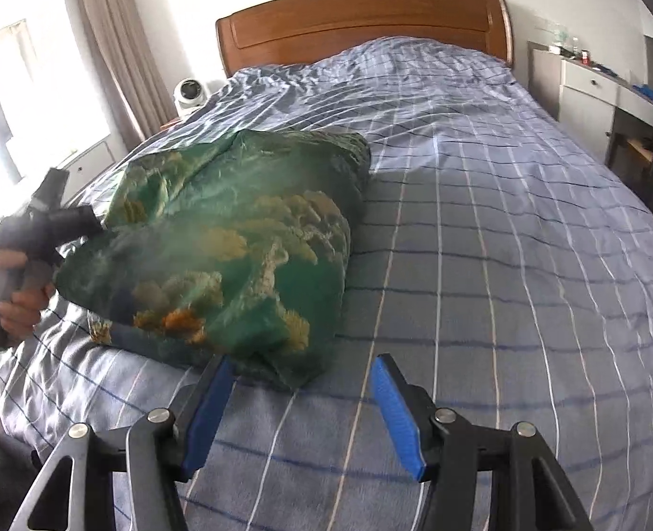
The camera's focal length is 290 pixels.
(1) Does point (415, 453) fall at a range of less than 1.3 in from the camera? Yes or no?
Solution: No.
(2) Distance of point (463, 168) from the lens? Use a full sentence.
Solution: In camera coordinates, point (463, 168) has a depth of 16.5 in.
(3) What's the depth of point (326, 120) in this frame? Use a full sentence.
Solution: From where the picture was taken, point (326, 120) is about 28.4 in away.
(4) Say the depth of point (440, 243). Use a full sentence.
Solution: In this image, the depth of point (440, 243) is roughly 11.8 in.
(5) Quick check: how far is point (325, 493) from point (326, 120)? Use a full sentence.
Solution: As the crow flies, point (325, 493) to point (326, 120) is 30.8 in.
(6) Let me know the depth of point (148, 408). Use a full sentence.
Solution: The distance between the lens and point (148, 408) is 7.8 in.
